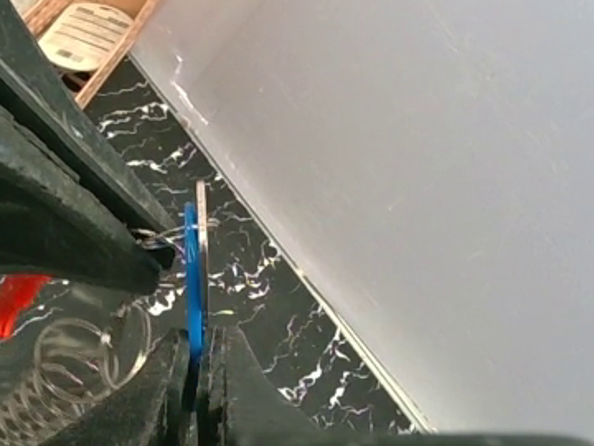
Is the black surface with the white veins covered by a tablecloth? No, it's bare.
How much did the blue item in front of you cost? I can't tell from the photo.
How much distance separates the camera from the spot at (339,367)? Around 720 millimeters
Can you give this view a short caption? Gripper over a black marble-patterned surface
If I drew a straight line from the springy metal coil at (53,382) to the spot at (55,230), how long would it be? Around 416 millimeters
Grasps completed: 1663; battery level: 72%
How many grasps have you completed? I have completed 1663 grasps.
How far away from the viewer does the springy metal coil at (53,382) sit? Around 505 millimeters
